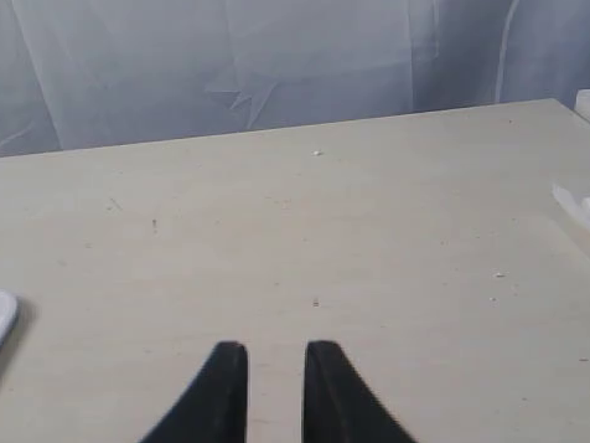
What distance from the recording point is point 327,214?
20.68 inches

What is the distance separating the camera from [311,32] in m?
0.755

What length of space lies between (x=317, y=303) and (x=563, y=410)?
162mm

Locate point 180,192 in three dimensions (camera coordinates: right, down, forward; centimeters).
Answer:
(-10.8, -2.7, 57.5)

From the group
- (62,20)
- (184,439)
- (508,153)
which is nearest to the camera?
(184,439)

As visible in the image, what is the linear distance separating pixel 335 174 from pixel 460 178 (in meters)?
0.115

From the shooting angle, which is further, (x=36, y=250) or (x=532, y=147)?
(x=532, y=147)

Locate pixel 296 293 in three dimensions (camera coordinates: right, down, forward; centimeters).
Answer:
(0.1, 5.1, 43.5)

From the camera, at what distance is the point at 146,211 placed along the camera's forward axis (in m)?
0.548

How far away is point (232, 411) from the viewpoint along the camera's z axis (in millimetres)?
89

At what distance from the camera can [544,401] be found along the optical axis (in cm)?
34.1

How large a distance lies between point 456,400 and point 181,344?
173 millimetres

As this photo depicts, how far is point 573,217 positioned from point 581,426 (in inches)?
7.87

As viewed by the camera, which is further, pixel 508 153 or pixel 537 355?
pixel 508 153

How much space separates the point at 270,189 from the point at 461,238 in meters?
0.183

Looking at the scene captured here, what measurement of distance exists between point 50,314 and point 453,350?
27.5 cm

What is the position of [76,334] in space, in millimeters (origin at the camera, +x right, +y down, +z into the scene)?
(-148, 76, 411)

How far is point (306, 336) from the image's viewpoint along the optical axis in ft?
1.297

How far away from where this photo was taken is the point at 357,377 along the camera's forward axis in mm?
100

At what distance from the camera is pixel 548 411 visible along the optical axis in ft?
1.098

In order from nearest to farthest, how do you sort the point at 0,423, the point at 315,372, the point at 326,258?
1. the point at 315,372
2. the point at 0,423
3. the point at 326,258

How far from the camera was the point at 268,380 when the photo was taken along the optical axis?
1.196ft

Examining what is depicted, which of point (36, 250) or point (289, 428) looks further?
point (36, 250)
